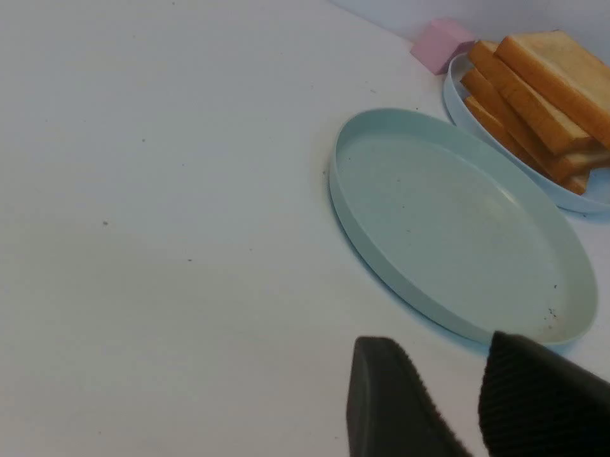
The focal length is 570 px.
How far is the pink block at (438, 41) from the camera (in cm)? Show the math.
Physical size ≈ 3.5 cm
Opposite edges: (425, 29), (454, 55)
Apparent size = √((454 − 425)² + (55 − 29)²) = 39 px
Depth = focal length × physical size / apparent size = 570 × 3.5 / 39 = 51.2 cm
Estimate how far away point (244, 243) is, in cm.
30.1
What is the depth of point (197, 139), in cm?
34.3
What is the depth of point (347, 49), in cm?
50.5
